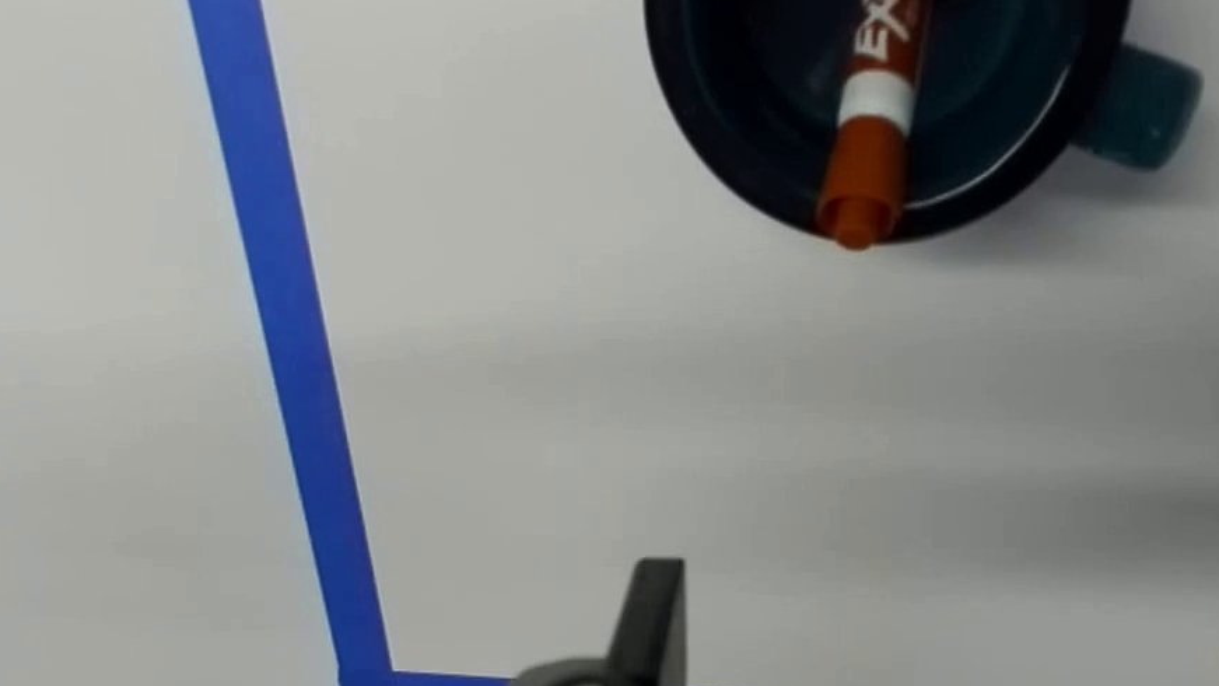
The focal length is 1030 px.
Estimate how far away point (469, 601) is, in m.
0.412
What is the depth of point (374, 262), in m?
0.351
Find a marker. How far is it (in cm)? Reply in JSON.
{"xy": [865, 172], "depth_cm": 21.9}
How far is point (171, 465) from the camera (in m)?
0.398
